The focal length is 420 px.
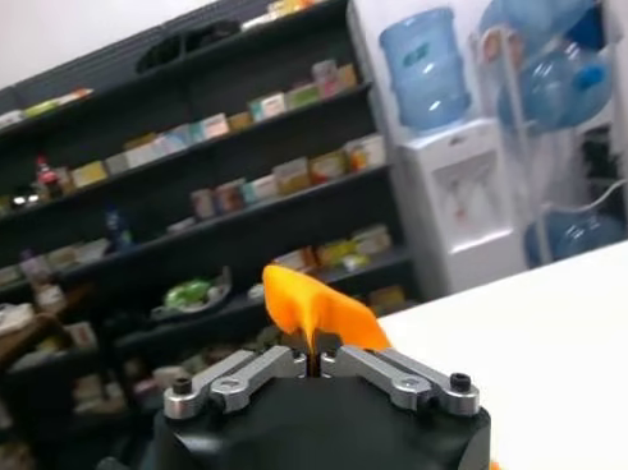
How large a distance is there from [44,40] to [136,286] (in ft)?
3.767

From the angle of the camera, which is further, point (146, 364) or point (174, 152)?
point (146, 364)

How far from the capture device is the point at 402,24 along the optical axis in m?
1.474

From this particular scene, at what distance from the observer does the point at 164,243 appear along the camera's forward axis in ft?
5.589

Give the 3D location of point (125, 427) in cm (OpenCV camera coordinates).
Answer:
(-91.9, 93.9, 197.6)

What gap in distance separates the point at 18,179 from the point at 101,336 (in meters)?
0.869

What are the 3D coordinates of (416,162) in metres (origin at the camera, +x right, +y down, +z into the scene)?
(0.373, -0.265, 1.571)

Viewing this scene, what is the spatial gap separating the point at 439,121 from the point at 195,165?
3.423 ft

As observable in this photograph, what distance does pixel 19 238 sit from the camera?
1.919 metres

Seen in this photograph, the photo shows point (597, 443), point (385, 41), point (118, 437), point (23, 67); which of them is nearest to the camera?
point (597, 443)

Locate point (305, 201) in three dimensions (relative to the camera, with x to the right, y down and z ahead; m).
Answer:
(-0.044, -0.153, 1.906)

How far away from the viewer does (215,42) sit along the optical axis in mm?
1482

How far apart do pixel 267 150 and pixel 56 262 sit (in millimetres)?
1115

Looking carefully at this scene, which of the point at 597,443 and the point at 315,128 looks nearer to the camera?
the point at 597,443

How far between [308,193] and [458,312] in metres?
1.091

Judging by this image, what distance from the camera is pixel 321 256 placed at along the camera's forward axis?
189.3 cm

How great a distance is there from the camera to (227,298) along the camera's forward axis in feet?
6.100

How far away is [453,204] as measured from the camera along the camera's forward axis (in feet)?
5.198

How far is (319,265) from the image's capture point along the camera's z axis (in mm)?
1914

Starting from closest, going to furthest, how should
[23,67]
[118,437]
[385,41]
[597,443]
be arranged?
[597,443] < [385,41] < [23,67] < [118,437]

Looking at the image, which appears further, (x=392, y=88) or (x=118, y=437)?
(x=118, y=437)

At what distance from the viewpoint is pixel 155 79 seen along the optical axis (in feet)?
5.173

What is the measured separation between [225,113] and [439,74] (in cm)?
87.8
